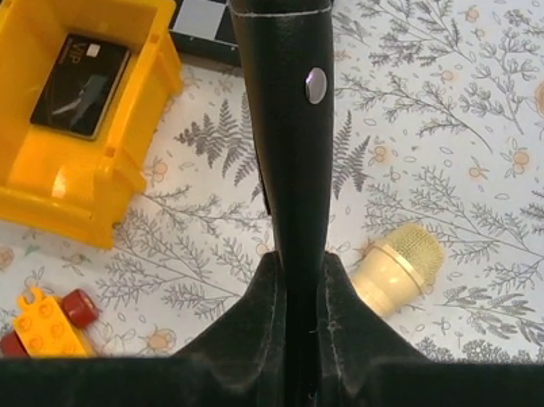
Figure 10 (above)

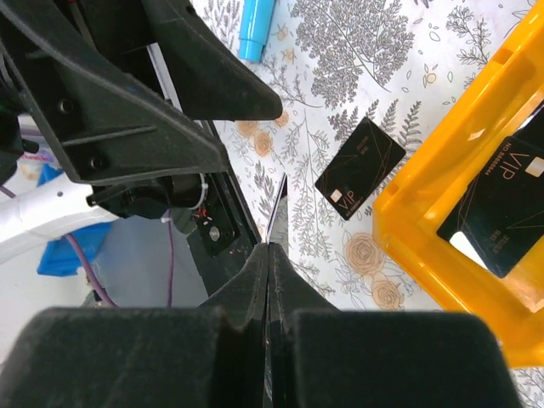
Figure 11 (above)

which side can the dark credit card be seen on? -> right
